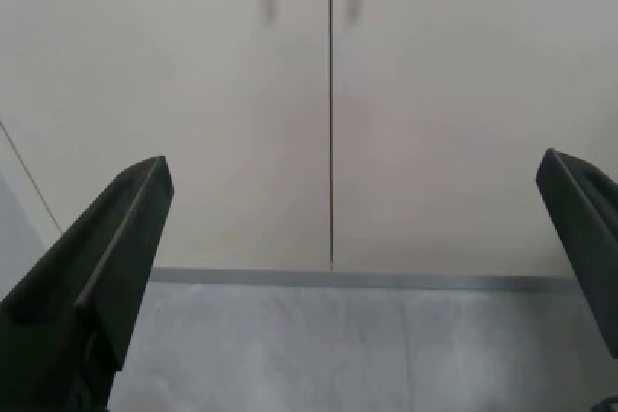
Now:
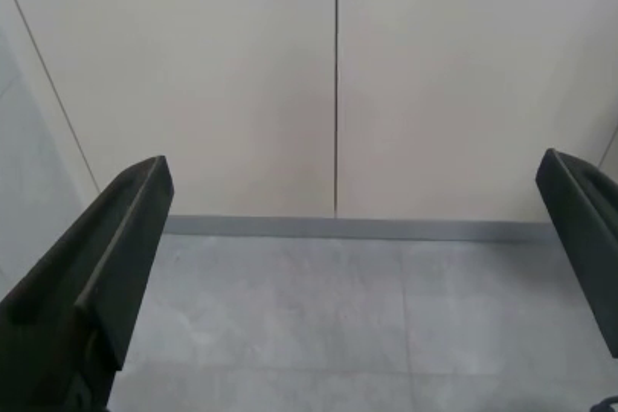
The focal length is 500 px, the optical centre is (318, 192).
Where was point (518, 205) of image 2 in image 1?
[538, 258]
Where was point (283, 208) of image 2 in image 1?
[272, 261]
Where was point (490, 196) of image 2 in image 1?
[505, 249]
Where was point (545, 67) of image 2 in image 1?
[573, 117]
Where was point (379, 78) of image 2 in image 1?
[380, 128]
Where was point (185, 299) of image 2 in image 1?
[165, 360]
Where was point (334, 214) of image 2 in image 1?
[330, 267]
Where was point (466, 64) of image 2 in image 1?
[481, 113]
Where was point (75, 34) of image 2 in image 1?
[26, 80]
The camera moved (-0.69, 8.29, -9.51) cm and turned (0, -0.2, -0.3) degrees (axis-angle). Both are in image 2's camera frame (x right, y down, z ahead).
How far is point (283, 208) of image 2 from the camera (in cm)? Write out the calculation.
Match in image 1: (272, 261)
Lens distortion: small
With the camera's turn undone = (272, 261) rotated by (0, 0.2, 0.3) degrees = (273, 261)
Disparity in y = 261 - 208 = 53 px
Pixels from centre = 261 - 192 = 69 px
Depth = (focal length · move down - pixels from centre · move ahead) / disparity = (500 · 8.29 - 69 · (-9.51)) / 53 = (4145 - (-656.19)) / 53 = 4801.19 / 53 = 90.6 cm
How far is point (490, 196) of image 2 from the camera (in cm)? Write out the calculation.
Match in image 1: (505, 249)
Lens distortion: small
With the camera's turn undone = (505, 249) rotated by (0, 0.2, 0.3) degrees = (507, 250)
Disparity in y = 250 - 196 = 54 px
Pixels from centre = 250 - 192 = 58 px
Depth = (focal length · move down - pixels from centre · move ahead) / disparity = (500 · 8.29 - 58 · (-9.51)) / 54 = (4145 - (-551.58)) / 54 = 4696.58 / 54 = 87.0 cm
